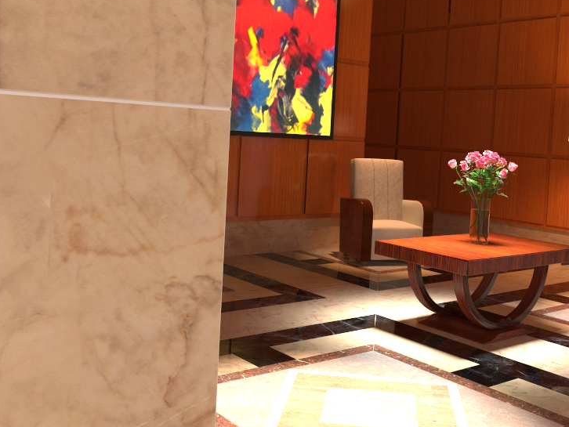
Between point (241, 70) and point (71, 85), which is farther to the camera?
point (241, 70)

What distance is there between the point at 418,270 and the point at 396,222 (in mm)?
2344

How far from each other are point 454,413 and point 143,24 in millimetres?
2682

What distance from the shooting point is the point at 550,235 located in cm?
782

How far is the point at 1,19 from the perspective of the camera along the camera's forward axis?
0.67m

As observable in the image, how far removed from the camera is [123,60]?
2.44ft

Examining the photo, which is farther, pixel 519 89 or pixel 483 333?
pixel 519 89

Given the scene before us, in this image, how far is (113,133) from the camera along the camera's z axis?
0.75 meters

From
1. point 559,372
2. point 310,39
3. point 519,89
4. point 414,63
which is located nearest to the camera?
point 559,372

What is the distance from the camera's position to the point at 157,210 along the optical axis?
0.79 meters

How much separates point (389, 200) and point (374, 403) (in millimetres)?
3877

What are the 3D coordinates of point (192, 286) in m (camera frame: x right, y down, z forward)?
(-0.11, 0.08, 0.83)

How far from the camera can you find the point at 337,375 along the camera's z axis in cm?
345

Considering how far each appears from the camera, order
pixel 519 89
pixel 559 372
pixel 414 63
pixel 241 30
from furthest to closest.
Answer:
pixel 414 63 > pixel 519 89 > pixel 241 30 > pixel 559 372

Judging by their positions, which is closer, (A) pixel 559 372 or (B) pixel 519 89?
(A) pixel 559 372

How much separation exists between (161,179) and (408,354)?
3.25 m

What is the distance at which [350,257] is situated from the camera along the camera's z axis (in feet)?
22.2

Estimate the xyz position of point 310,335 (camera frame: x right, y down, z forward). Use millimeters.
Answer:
(155, 709, 4108)

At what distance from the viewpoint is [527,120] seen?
26.0 ft

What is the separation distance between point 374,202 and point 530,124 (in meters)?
2.47

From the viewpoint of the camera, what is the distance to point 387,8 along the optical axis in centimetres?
969

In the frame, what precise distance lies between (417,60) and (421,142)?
3.67ft

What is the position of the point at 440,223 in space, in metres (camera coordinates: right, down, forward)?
(2.07, 0.13, 9.12)
